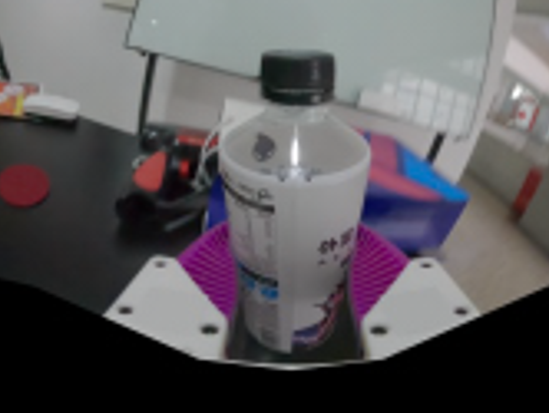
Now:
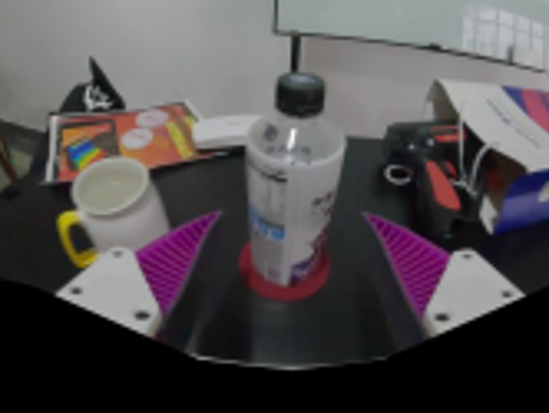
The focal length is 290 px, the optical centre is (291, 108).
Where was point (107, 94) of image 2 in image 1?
[1, 70]
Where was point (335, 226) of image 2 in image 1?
[68, 179]
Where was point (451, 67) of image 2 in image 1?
hidden
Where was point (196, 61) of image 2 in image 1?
[85, 68]
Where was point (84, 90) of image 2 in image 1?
out of view
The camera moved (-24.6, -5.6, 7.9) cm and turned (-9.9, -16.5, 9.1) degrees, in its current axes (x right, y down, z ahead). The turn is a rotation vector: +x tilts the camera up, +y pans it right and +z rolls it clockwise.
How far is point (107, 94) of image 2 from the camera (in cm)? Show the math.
Same point in image 1: (1, 70)
Lens distortion: too large to triangulate
Estimated depth: about 64.5 cm
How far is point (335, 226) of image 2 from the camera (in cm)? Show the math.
Same point in image 1: (68, 179)
Lens distortion: too large to triangulate
Estimated depth: about 31.2 cm
